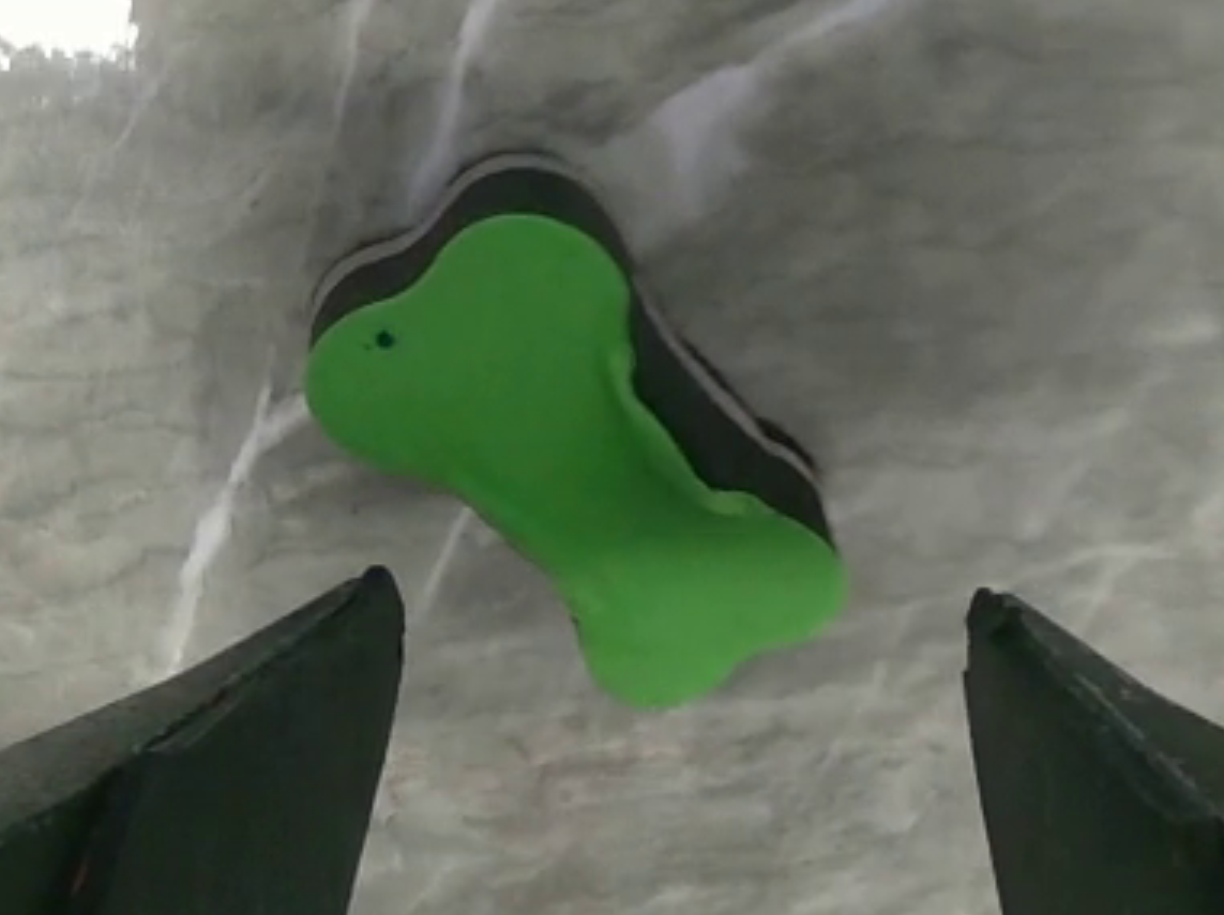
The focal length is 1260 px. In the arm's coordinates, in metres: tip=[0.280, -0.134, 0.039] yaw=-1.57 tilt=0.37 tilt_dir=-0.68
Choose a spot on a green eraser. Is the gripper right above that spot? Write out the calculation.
Green eraser: at (493, 361)
Where the gripper would land: (664, 567)
Error right in the image ≈ -0.018 m
Error up in the image ≈ 0.031 m
Image right, in the arm's axes = (cos(yaw), sin(yaw)) = (cos(-1.57), sin(-1.57)) = (0.001, -1.000)
Image up, in the arm's axes = (-sin(yaw), cos(yaw)) = (1.000, 0.001)
Move = error right × image right + error up × image up = -0.018 × (0.001, -1.000) + 0.031 × (1.000, 0.001) = (0.031, 0.018) m
Target = tip + move = (0.280, -0.134) + (0.031, 0.018) = (0.311, -0.116) m
Distance to move = √(0.031² + 0.018²) = 0.036 m
Lined up (within 0.02 m)? 0.036 ≥ 0.02, so no
